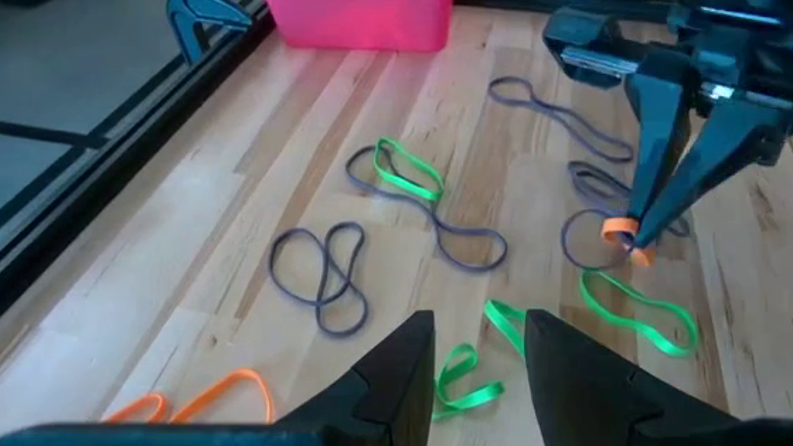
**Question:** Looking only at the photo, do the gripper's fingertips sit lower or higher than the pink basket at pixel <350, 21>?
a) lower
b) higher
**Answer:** a) lower

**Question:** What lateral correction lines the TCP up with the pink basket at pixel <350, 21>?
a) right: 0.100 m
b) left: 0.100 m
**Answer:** b) left: 0.100 m

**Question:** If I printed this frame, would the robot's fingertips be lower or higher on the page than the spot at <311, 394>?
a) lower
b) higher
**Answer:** b) higher

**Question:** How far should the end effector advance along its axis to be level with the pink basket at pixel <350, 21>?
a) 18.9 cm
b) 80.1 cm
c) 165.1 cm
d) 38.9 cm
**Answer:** d) 38.9 cm

